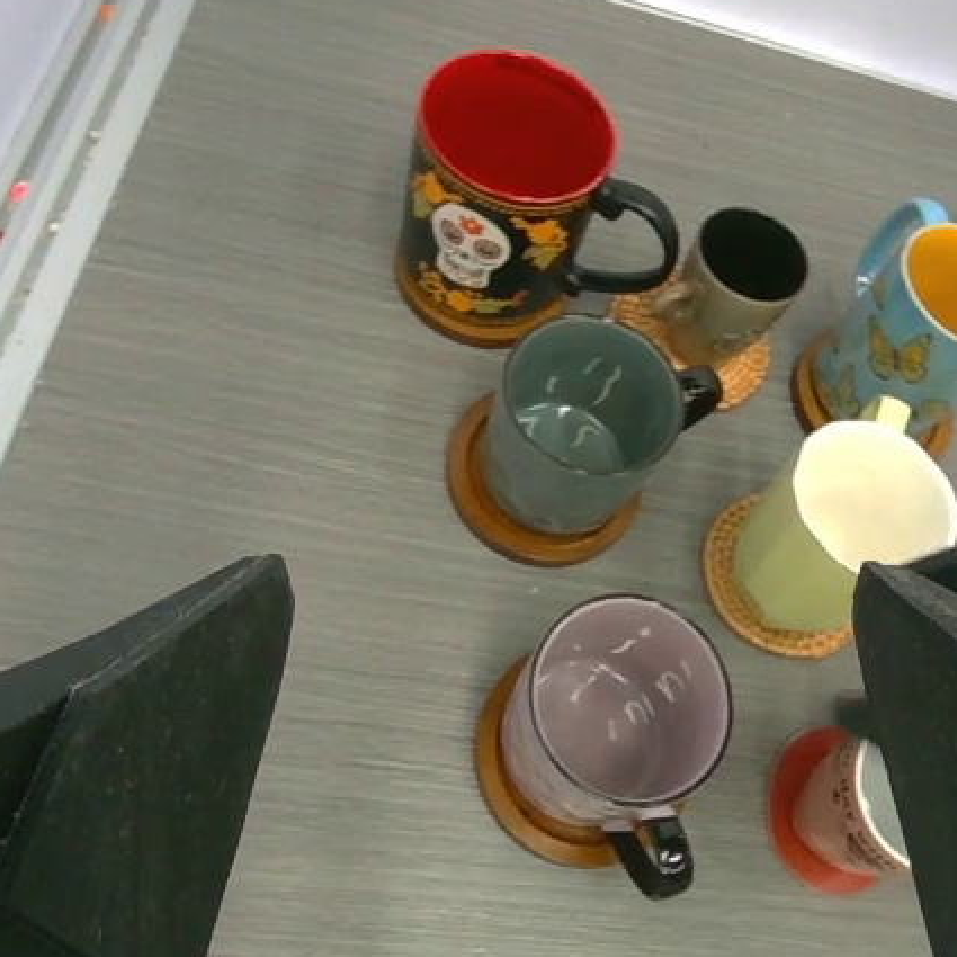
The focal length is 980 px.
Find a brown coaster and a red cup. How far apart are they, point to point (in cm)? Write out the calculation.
Brown coaster: pixel (550, 550), depth: about 51.5 cm
Red cup: pixel (512, 163), depth: about 55.0 cm
Gap in the image plane: about 21.7 cm
Depth gap = 55.0 - 51.5 = 3.5 cm
Distance = sqrt(gap in the image plane^2 + depth gap^2) = sqrt(21.7^2 + 3.5^2) = 22.0 cm
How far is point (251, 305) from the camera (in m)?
0.550
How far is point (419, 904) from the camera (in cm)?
43.4
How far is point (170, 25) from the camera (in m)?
0.631
